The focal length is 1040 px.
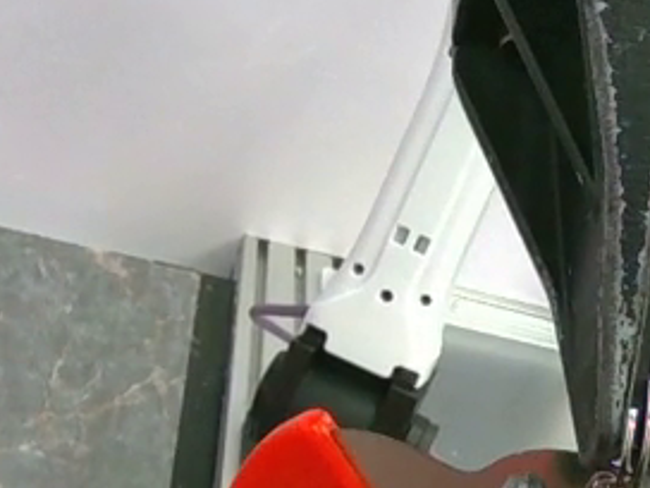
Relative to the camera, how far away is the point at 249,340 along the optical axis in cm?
74.8

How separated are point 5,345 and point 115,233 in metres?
0.181

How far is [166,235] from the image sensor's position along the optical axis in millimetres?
853

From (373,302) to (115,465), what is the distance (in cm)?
21.3

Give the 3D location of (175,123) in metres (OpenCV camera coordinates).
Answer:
(-0.100, -0.084, 0.808)

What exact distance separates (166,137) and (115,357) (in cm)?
18.4

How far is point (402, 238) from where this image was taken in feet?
1.632

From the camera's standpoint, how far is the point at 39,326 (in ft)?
2.332

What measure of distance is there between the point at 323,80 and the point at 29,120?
0.203 metres

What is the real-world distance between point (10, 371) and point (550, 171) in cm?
55.9

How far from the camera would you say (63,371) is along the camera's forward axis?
681 mm

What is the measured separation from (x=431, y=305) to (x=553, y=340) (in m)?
0.406

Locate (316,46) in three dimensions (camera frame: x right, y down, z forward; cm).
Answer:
(-0.1, -13.8, 77.6)

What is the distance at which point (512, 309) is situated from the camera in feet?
2.922

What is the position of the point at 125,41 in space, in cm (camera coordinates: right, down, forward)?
(-12.7, -13.4, 77.8)

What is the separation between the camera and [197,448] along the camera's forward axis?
649 millimetres

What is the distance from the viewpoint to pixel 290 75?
0.788 m

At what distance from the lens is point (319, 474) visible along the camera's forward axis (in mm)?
187
